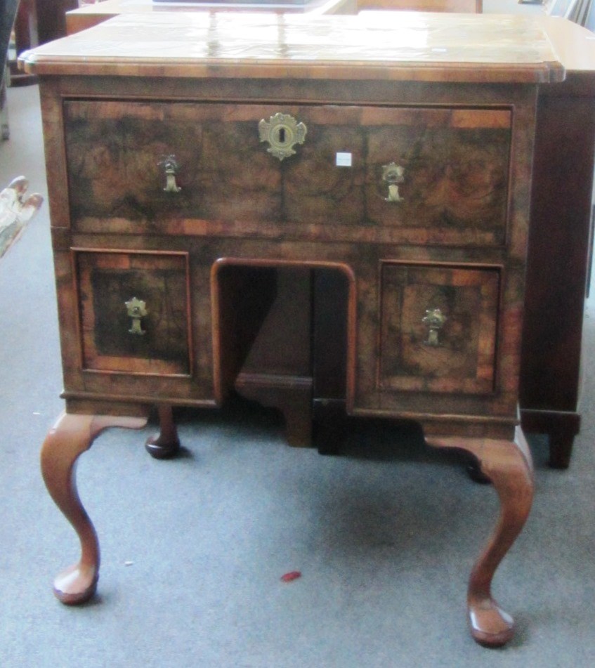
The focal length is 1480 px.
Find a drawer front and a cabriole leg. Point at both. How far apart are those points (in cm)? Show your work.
Drawer front: pixel (299, 185), depth ≈ 208.4 cm
Cabriole leg: pixel (506, 531), depth ≈ 219.6 cm
Difference across the image ≈ 58.7 cm
Depth difference = 219.6 - 208.4 = 11.2 cm
Total distance = √(difference across the image² + depth difference²) = √(58.7² + 11.2²) = 59.8 cm
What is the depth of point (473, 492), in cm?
265.7
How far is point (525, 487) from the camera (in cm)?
216.6
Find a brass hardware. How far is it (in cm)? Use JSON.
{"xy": [282, 134], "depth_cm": 206.2}
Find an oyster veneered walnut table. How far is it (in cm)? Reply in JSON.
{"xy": [296, 194], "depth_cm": 208.9}
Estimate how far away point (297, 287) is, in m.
2.785
